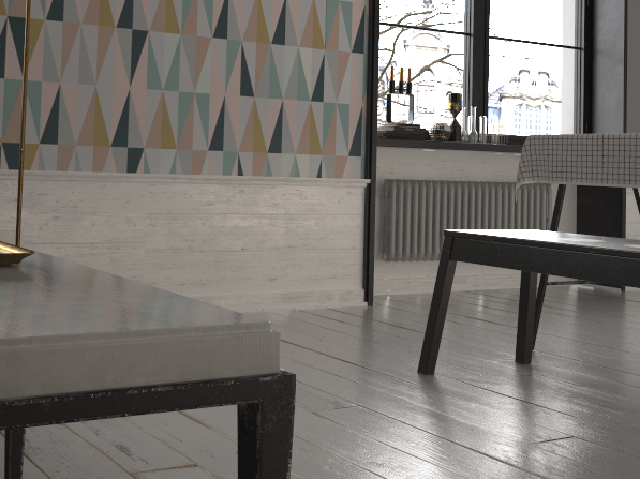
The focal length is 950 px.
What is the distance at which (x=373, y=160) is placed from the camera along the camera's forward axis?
453 cm

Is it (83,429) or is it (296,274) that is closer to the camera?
(83,429)

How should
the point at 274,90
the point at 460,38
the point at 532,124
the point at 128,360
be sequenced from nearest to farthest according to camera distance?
the point at 128,360, the point at 274,90, the point at 460,38, the point at 532,124

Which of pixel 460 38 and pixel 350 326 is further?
pixel 460 38

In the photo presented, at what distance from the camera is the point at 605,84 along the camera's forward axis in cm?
560

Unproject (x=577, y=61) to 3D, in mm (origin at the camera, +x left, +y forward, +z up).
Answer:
(-1520, 5679, 1056)

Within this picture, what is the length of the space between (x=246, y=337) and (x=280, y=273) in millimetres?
3524

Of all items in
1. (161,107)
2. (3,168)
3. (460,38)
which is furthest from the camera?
(460,38)

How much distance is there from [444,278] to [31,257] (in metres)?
1.97

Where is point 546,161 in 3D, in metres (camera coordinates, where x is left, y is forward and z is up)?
(-0.80, 3.46, 0.28)

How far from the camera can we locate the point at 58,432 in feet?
7.41

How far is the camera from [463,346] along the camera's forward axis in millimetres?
3641

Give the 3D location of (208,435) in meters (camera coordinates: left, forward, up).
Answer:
(0.27, 2.32, -0.46)

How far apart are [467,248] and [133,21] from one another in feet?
5.70

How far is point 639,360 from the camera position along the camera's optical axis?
353cm

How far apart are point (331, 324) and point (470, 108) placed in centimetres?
175

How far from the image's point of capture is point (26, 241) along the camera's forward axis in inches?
143

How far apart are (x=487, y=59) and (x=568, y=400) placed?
2.76m

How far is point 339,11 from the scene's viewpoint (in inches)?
173

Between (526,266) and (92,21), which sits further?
(92,21)

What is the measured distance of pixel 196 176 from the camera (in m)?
4.01

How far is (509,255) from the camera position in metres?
2.84

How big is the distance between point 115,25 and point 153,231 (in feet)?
2.87
